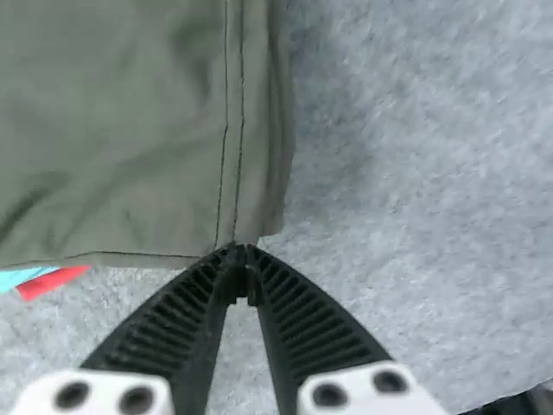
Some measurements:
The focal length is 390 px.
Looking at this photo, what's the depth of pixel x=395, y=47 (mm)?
208
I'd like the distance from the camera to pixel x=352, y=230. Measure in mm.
239
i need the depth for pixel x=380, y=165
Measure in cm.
22.7
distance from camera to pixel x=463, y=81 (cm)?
21.4
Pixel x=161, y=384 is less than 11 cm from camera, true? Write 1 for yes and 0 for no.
1
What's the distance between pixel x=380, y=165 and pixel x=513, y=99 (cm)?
7.9
